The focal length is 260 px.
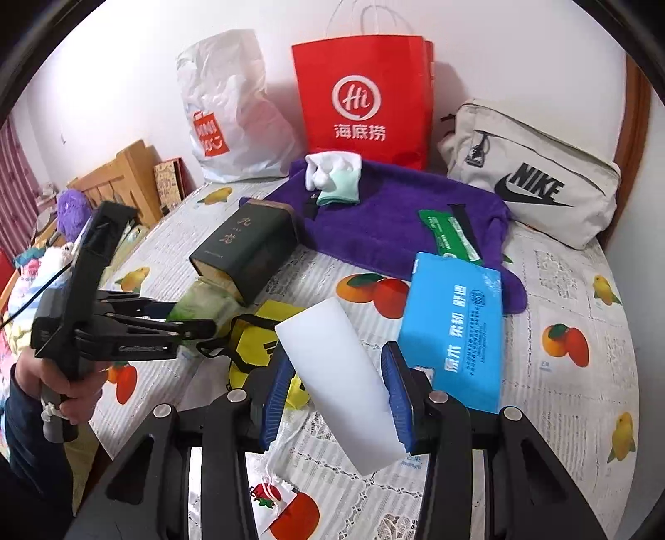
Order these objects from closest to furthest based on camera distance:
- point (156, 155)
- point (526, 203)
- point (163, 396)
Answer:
1. point (163, 396)
2. point (526, 203)
3. point (156, 155)

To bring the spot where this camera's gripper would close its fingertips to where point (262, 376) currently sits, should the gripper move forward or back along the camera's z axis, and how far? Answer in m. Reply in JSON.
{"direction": "back", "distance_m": 0.044}

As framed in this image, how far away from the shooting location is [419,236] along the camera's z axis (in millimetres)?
327

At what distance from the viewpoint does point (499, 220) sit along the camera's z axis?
0.296m

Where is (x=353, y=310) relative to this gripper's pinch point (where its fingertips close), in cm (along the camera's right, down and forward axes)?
(1.6, -0.7, 14.1)

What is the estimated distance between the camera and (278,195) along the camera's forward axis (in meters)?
0.381

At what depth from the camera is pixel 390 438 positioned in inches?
3.64

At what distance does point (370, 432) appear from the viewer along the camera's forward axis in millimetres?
94

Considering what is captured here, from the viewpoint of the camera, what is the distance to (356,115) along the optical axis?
372 mm

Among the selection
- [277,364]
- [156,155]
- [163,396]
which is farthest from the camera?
[156,155]

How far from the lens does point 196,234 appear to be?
393mm

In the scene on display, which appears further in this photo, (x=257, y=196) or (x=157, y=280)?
(x=257, y=196)

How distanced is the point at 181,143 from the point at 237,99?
50.4 cm

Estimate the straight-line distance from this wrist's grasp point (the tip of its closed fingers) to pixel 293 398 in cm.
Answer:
8.8

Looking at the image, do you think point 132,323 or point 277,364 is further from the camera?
point 132,323

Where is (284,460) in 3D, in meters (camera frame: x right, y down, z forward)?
(-0.044, 0.148, 0.172)

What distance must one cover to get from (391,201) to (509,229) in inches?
7.82

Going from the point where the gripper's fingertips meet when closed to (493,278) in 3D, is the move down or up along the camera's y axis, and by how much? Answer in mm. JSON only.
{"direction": "up", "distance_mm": 41}

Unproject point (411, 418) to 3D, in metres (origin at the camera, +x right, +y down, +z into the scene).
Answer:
(0.022, 0.041, 0.067)

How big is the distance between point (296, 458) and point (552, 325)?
1.010 feet

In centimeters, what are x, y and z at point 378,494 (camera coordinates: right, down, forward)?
(3.2, 16.6, 14.7)

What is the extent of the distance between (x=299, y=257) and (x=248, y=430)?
0.278m

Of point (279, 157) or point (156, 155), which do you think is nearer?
point (279, 157)

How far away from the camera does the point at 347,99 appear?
35.5 cm

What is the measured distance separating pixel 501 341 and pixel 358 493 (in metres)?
0.164

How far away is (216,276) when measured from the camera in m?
0.256

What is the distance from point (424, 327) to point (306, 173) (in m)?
0.329
